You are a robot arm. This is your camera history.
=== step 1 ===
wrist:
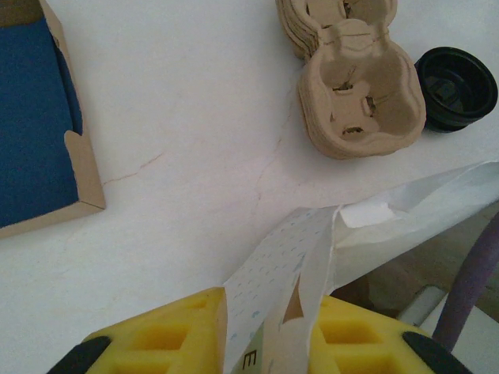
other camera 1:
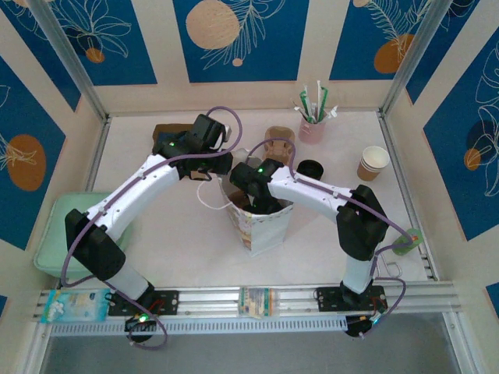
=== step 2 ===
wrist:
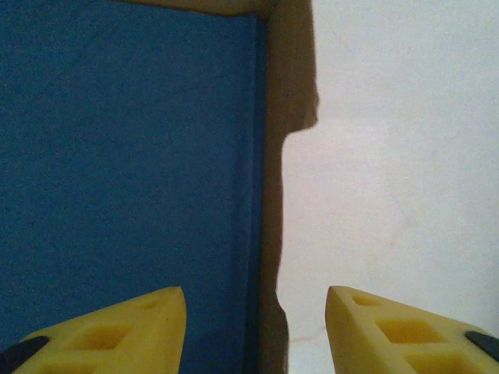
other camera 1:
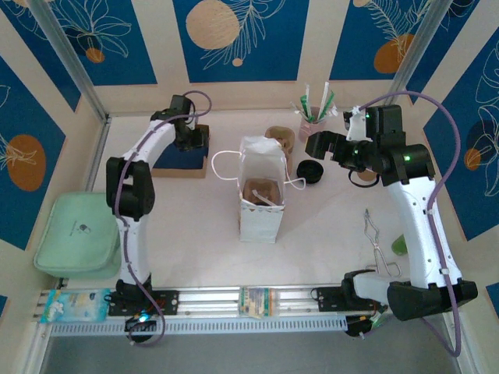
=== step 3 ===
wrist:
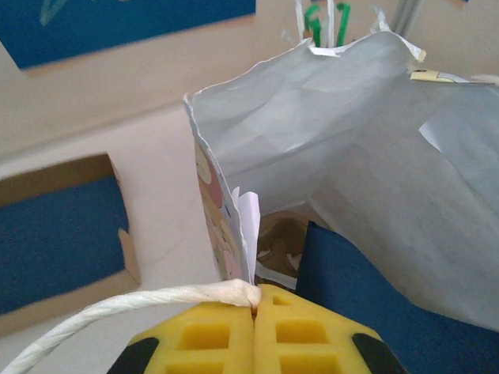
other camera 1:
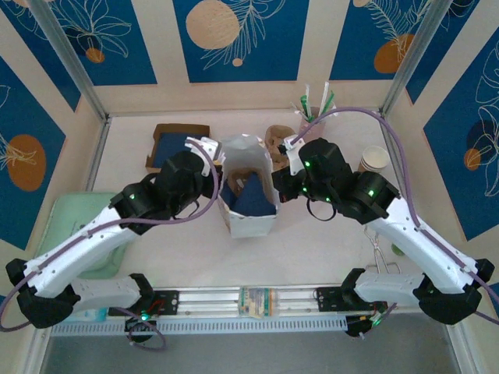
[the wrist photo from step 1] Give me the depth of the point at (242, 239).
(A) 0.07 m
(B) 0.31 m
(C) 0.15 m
(B) 0.31 m
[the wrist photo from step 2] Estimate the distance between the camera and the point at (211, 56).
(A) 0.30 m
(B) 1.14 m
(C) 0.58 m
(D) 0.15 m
(D) 0.15 m
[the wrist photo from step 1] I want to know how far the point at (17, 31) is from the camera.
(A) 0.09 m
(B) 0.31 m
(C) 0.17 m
(B) 0.31 m
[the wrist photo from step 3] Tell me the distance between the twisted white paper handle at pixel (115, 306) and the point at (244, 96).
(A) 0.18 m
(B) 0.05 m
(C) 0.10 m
(C) 0.10 m
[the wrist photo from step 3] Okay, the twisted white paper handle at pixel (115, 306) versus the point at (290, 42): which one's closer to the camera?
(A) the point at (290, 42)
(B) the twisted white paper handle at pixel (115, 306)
(B) the twisted white paper handle at pixel (115, 306)
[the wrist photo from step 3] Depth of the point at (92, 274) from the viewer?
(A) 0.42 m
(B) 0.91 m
(A) 0.42 m
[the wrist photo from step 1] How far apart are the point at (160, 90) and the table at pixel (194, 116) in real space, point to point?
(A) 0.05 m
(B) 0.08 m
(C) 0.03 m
(A) 0.05 m
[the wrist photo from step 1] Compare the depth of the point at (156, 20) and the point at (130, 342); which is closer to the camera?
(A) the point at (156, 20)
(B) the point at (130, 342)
(B) the point at (130, 342)
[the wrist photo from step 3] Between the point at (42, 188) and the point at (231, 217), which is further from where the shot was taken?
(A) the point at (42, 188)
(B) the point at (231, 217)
(A) the point at (42, 188)
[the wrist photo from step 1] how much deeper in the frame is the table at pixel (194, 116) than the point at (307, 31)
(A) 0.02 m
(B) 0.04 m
(B) 0.04 m
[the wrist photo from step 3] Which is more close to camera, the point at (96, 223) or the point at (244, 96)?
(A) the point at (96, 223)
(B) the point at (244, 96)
(B) the point at (244, 96)
